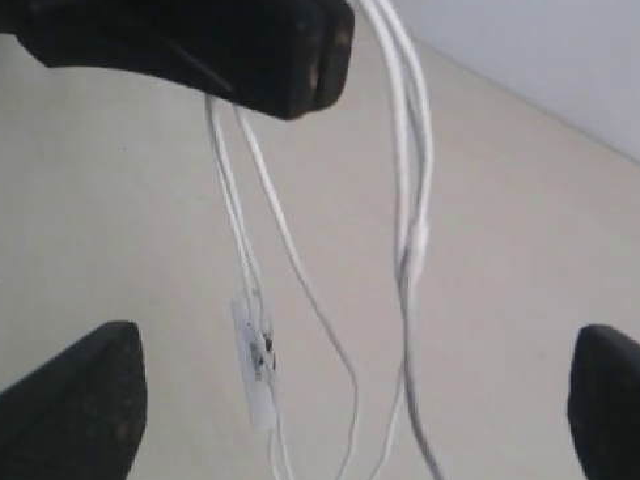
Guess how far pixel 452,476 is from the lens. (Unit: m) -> 0.428 m
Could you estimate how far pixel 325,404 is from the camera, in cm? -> 47.4 cm
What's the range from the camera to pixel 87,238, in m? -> 0.645 m
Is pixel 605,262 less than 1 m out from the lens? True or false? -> true
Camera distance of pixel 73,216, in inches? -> 26.6 in
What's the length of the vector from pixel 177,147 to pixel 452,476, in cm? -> 50.8 cm
